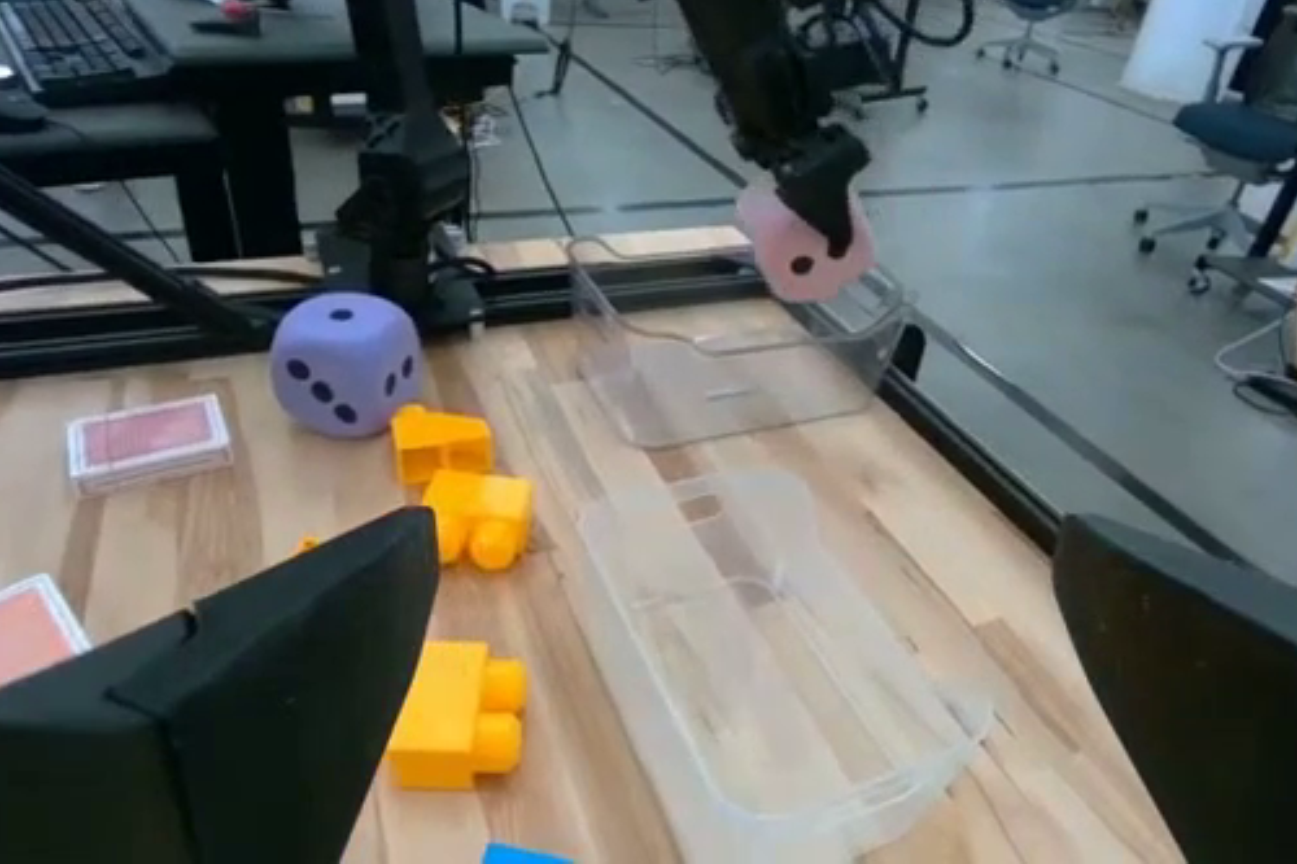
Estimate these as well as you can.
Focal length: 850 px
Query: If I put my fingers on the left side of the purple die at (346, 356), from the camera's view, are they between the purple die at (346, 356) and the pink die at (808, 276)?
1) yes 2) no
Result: 2)
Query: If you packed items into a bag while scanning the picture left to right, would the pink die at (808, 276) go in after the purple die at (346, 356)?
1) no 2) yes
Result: 2)
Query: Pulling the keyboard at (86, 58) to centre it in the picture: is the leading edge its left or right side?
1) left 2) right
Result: 2)
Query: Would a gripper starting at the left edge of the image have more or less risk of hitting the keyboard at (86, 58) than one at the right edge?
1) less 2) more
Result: 2)
